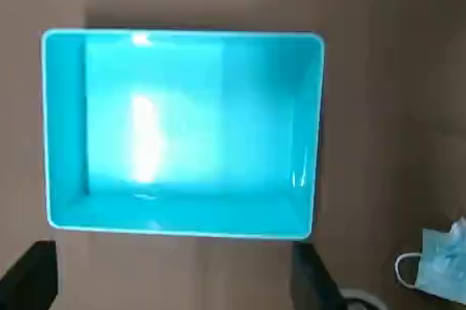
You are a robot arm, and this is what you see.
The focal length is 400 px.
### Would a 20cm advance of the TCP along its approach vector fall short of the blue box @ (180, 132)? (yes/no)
yes

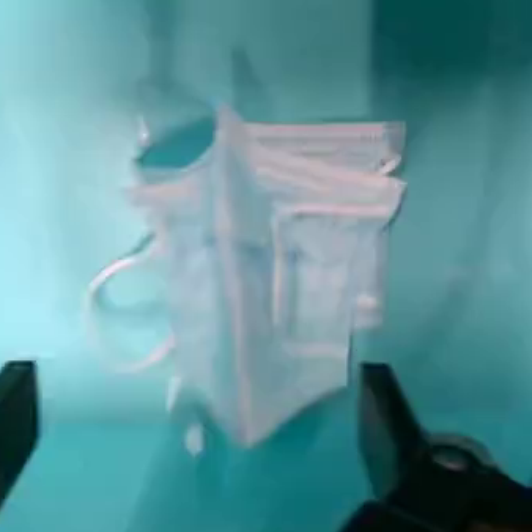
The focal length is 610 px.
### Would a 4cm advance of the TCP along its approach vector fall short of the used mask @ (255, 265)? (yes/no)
yes

